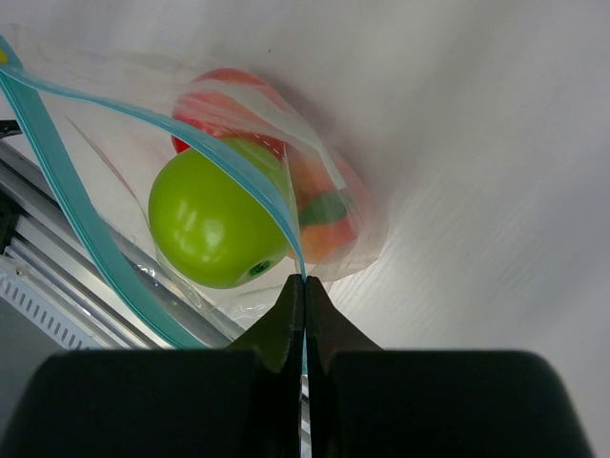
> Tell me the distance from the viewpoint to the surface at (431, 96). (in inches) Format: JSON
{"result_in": 10}
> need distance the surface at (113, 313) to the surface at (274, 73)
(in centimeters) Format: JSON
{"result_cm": 29}
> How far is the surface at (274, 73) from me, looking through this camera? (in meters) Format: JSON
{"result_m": 0.29}
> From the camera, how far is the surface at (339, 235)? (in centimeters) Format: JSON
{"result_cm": 29}
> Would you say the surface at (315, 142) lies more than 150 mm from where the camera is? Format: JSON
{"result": true}
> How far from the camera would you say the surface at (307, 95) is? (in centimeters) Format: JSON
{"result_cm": 29}
